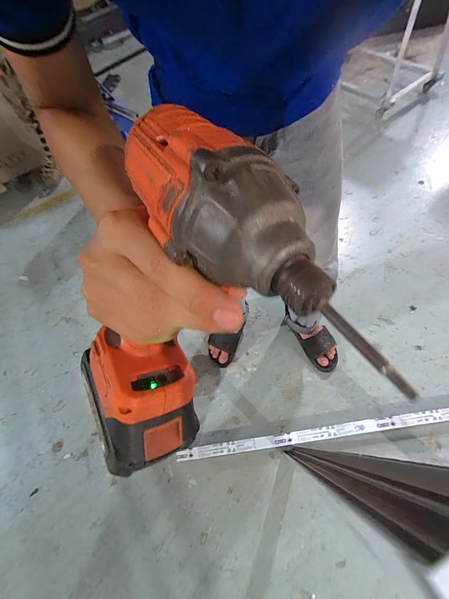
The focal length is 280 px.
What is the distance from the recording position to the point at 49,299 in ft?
4.307

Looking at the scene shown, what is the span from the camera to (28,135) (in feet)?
4.878

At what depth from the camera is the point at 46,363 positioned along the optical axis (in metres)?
1.166

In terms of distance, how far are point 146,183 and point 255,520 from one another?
101.6 cm

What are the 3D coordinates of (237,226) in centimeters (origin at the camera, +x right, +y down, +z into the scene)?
(0.5, -2.8, 10.6)

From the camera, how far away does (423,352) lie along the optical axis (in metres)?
1.001

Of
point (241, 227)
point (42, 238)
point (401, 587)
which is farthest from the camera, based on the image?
point (42, 238)

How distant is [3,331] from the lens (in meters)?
1.253

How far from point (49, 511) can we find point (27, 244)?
1.209 m

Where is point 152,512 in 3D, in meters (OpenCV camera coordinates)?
(-0.229, 0.674, 0.880)

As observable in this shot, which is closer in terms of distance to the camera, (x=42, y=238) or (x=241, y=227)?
(x=241, y=227)

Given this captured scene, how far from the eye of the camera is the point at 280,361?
1.062 meters

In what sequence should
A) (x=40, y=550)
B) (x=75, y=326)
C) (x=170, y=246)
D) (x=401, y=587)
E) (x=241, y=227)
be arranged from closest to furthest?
1. (x=241, y=227)
2. (x=170, y=246)
3. (x=401, y=587)
4. (x=40, y=550)
5. (x=75, y=326)

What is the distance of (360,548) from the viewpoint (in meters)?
0.766

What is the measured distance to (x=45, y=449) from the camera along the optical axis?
98.8cm

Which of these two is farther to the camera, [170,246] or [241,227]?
[170,246]

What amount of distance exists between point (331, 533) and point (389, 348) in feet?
2.024

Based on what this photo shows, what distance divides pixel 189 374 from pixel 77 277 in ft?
4.419

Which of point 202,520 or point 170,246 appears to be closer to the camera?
point 170,246

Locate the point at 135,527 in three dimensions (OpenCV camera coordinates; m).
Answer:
(-0.274, 0.703, 0.856)

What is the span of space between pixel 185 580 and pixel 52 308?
113.7 centimetres

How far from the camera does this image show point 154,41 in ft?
1.364

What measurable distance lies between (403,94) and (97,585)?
2.404 metres
